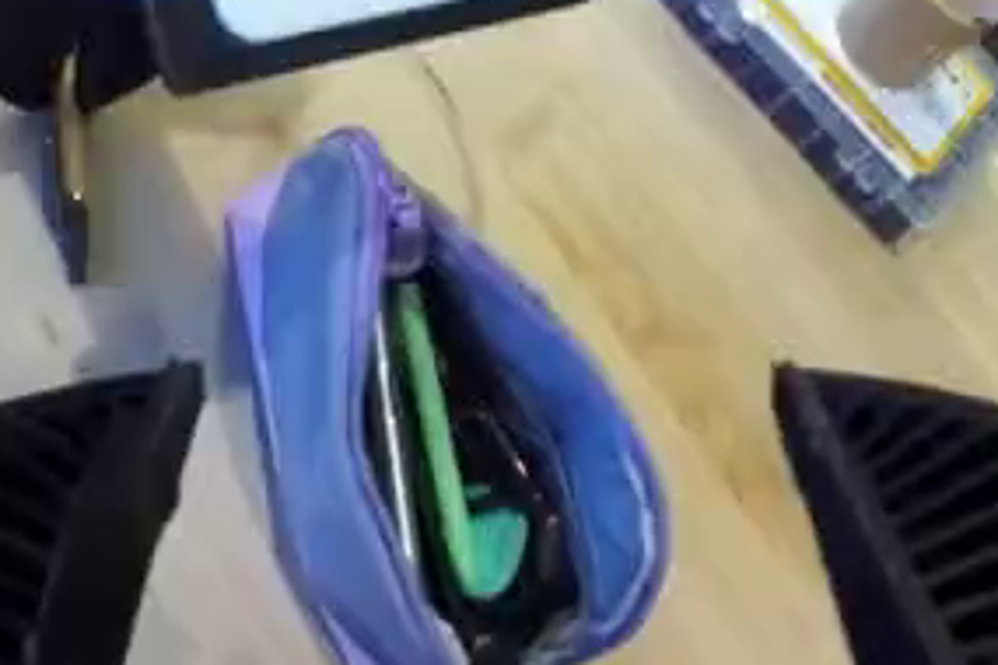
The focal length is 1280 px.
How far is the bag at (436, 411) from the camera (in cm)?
45.0
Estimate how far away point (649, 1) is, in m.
0.664
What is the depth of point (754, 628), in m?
0.544
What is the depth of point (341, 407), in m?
0.407
